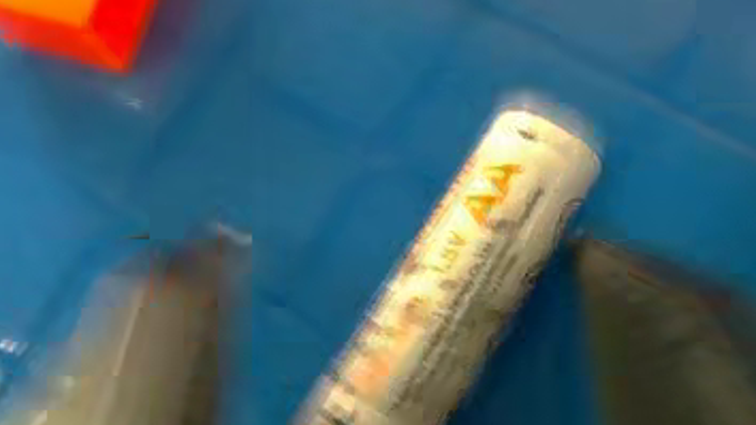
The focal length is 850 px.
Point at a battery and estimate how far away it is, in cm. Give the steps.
Position in the image: (368, 423)
Endpoints: (398, 266), (502, 328)
Apparent size = sqrt((502 - 398)**2 + (328 - 266)**2) = 121 px
Real size ~ 1.6 cm
Distance from the camera = focal length * real size / apparent size = 850 * 1.6 / 121 = 11.2 cm
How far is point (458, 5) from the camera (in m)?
0.129
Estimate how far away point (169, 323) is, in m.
0.080
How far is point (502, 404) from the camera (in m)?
0.113
